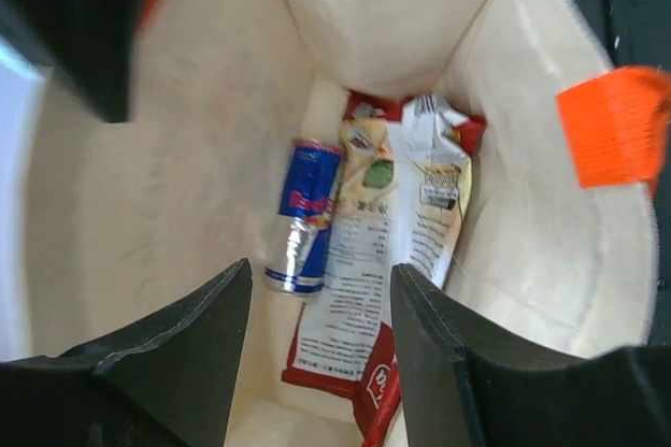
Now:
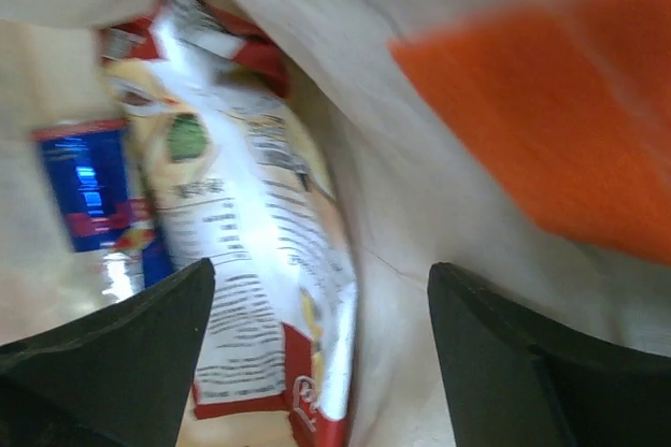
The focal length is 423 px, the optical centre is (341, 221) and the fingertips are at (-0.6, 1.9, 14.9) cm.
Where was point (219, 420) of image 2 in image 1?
[300, 387]
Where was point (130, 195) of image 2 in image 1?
[330, 195]
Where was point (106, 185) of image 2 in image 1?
[321, 183]
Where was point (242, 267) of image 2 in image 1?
[376, 268]
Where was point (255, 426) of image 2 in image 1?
[326, 399]
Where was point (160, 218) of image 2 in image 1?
[336, 218]
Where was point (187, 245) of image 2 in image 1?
[346, 241]
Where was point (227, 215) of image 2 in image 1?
[382, 229]
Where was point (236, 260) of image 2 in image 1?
[374, 261]
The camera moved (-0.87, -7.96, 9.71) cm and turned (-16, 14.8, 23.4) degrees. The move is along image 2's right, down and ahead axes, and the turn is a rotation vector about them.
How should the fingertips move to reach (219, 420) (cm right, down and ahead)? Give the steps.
Same point in image 1: (300, 387)
Lens distortion: small
Without the rotation = (300, 387) rotated by (16, -14.8, -23.4) degrees = (240, 292)
Parallax in y = 292 − 420 = -128 px
Pixels from centre = 292 − 221 = 71 px
Depth = (focal length × move down − pixels from centre × move ahead) ÷ parallax = (423 × (-7.96) − 71 × 9.71) ÷ (-128) = (-3367.08 − 689.41) ÷ (-128) = -4056.49 ÷ (-128) = 31.7 cm
Right of the camera ≈ -9.2 cm
Down from the camera ≈ 15.1 cm
Offset = (right, down, depth) − fingertips = (-9.2, 15.1, 31.7) − (-0.6, 1.9, 14.9) = (-8.6, 13.2, 16.8) cm
Between the fingers? no
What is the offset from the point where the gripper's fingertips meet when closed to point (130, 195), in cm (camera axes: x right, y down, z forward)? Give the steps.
Same point in image 1: (330, 195)
Lens distortion: small
Without the rotation = (330, 195) rotated by (16, -14.8, -23.4) degrees = (180, 101)
Parallax in y = 101 − 195 = -94 px
Pixels from centre = 101 − 221 = -120 px
Depth = (focal length × move down − pixels from centre × move ahead) ÷ parallax = (423 × (-7.96) − (-120) × 9.71) ÷ (-94) = (-3367.08 − (-1165.2)) ÷ (-94) = -2201.88 ÷ (-94) = 23.4 cm
Right of the camera = (x − centre x) × depth ÷ focal length = (130 − 341) × 23.4 ÷ 423 = -11.7 cm
Down from the camera = (y − centre y) × depth ÷ focal length = (195 − 221) × 23.4 ÷ 423 = -1.4 cm
Offset = (right, down, depth) − fingertips = (-11.7, -1.4, 23.4) − (-0.6, 1.9, 14.9) = (-11.1, -3.3, 8.5) cm
Between the fingers? no
